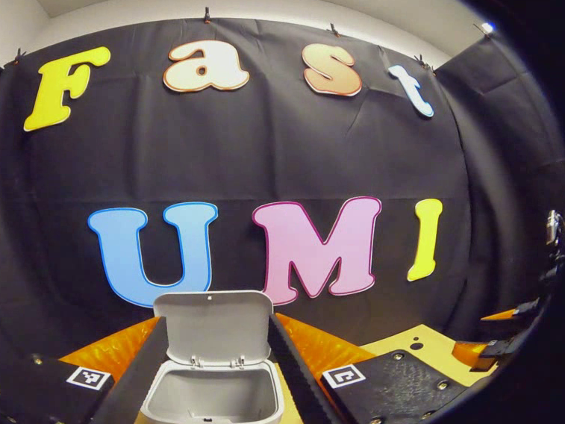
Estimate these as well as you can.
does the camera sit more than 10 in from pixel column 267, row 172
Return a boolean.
True
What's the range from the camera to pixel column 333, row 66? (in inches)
24.8 in
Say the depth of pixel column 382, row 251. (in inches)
26.1 in
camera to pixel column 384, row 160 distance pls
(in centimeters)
66.1 cm
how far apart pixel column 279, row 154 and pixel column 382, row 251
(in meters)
0.428 m
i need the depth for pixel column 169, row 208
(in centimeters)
51.2 cm
